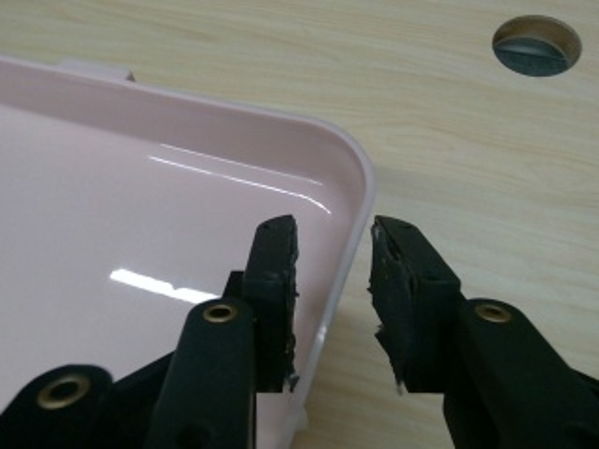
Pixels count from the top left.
Input: What's the distance to point column 330, row 390 from the camera position in centimeters?
Output: 18.7cm.
Input: Please give distance of point column 199, row 337 from point column 452, row 113. Use centimeters.
Output: 21.5cm.
Input: Which sits further from the lens, point column 199, row 337 or point column 367, row 32?
Output: Point column 367, row 32.
